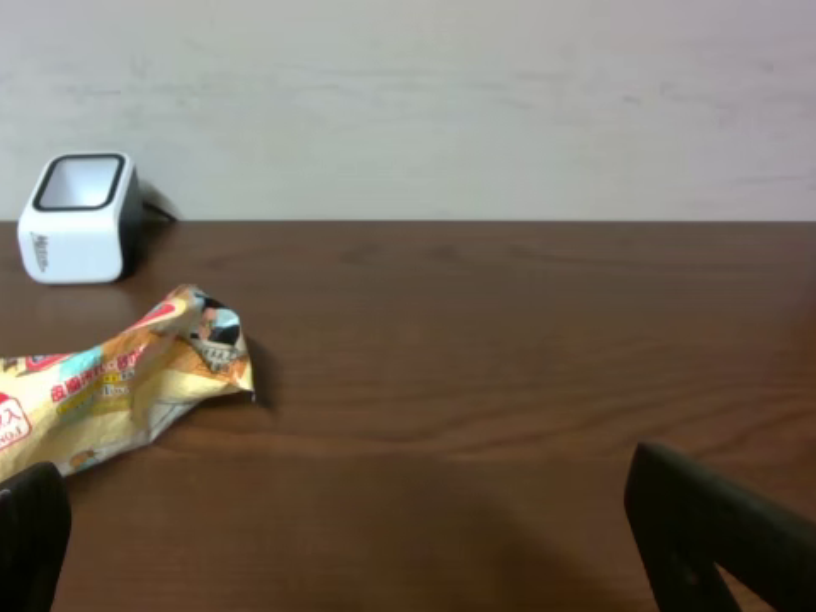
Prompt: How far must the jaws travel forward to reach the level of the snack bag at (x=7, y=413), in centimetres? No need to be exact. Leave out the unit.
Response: 14

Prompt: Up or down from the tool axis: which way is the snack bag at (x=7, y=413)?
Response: down

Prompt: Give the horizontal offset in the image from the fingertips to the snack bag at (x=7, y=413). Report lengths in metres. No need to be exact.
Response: left 0.15

